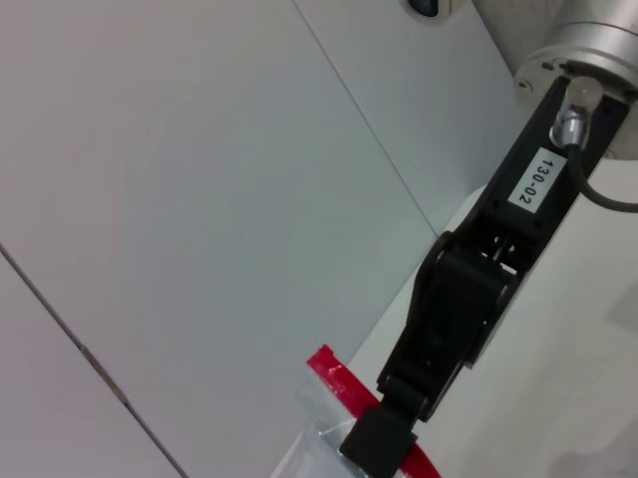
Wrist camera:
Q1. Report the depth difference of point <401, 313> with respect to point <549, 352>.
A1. 168mm

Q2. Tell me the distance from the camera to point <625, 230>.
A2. 452mm

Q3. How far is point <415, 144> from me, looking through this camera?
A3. 662mm

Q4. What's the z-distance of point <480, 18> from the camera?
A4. 828mm

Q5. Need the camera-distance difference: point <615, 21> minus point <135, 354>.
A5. -201mm

